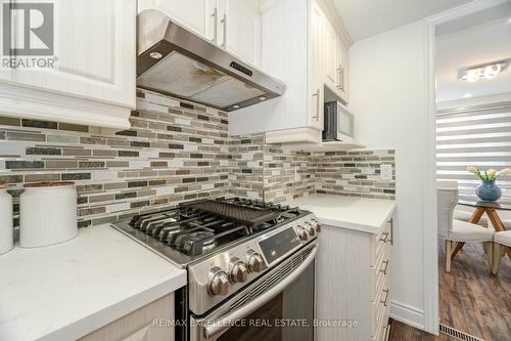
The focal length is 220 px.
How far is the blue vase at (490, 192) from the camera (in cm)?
269.3
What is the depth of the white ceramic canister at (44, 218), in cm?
74.2
